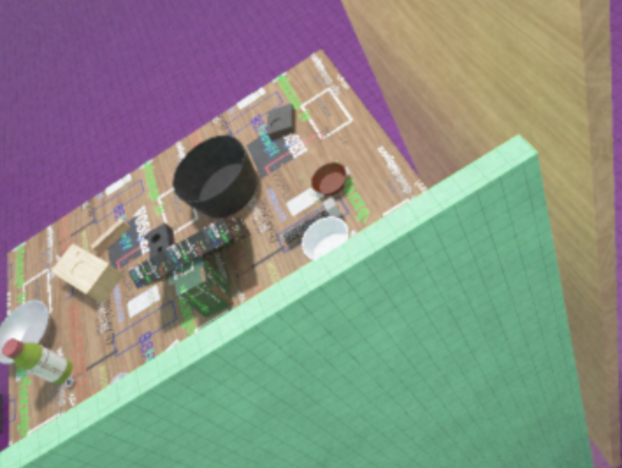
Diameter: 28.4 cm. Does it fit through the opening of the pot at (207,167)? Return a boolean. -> False
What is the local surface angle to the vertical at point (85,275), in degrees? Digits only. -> 88
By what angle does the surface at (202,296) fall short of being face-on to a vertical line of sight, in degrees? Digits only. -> 90
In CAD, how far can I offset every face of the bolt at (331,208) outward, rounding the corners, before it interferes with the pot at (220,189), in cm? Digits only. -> 11.8
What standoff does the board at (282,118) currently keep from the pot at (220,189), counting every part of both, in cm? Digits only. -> 5.8
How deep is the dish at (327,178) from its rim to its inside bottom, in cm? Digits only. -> 1.6
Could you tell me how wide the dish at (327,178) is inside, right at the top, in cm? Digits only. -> 6.1
